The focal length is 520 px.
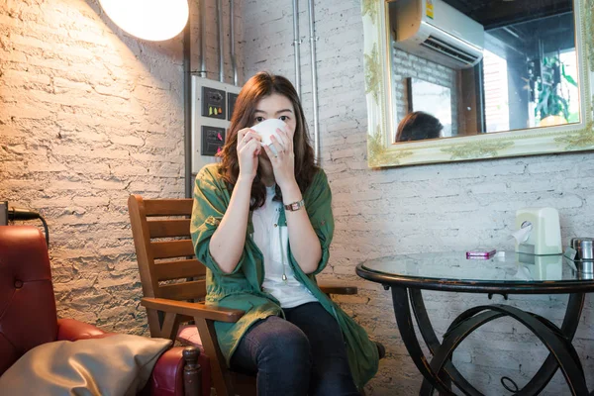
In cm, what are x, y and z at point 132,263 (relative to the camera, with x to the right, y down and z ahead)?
(-74, 30, 233)

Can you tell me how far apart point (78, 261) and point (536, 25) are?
210 centimetres

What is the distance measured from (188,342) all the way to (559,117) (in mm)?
1667

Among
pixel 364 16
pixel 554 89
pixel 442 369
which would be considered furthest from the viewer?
pixel 364 16

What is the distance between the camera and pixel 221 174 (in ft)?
5.71

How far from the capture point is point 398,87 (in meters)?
2.46

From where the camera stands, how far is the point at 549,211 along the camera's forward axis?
6.06ft

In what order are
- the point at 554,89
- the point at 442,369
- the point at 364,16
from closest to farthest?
1. the point at 442,369
2. the point at 554,89
3. the point at 364,16

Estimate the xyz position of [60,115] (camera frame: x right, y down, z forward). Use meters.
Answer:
(-0.94, -0.33, 2.05)

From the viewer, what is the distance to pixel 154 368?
4.45 ft

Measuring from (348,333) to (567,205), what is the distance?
3.59 ft

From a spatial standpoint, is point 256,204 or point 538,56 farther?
point 538,56

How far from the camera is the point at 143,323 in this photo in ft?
7.70

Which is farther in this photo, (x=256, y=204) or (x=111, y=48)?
(x=111, y=48)

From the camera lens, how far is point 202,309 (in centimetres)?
155

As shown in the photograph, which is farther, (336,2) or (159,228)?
(336,2)

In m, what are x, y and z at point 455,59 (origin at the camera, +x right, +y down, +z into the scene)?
(0.71, -0.62, 2.30)

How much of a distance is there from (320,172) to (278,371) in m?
0.80

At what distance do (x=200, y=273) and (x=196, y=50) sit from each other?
1236mm

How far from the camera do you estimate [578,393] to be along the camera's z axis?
4.61 feet

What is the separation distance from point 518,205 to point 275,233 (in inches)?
44.0

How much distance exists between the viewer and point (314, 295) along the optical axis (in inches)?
66.9

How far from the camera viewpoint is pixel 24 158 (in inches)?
76.0
